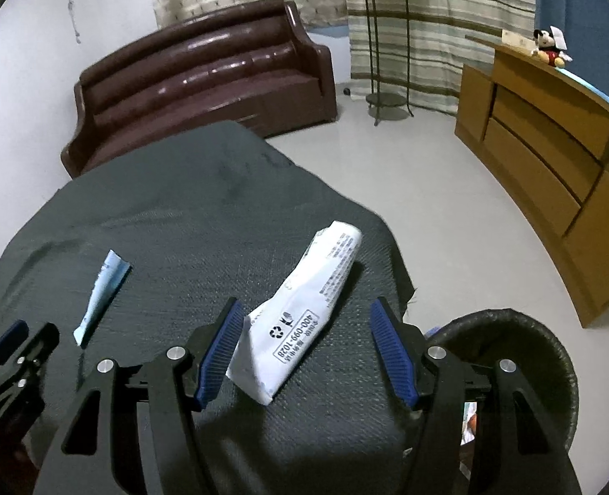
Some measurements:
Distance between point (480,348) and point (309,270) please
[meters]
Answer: 0.249 m
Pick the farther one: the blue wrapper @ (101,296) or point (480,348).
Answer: Point (480,348)
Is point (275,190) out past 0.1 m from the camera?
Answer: Yep
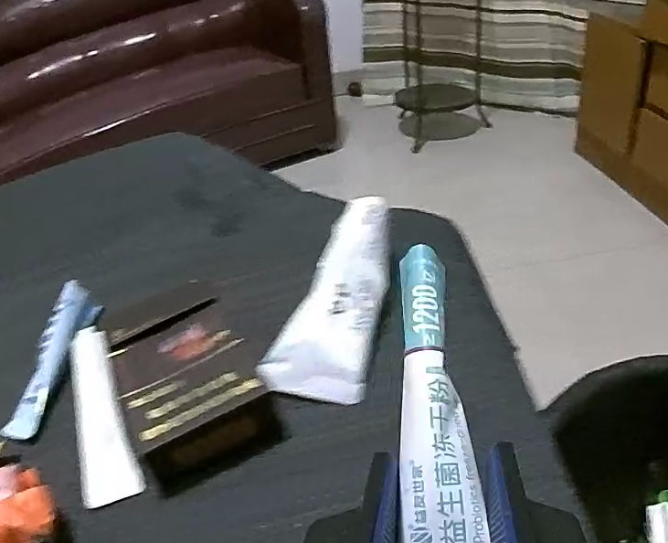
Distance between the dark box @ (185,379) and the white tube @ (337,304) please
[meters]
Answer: 0.065 m
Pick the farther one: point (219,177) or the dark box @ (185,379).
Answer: Point (219,177)
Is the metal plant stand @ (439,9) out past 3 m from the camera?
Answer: Nope
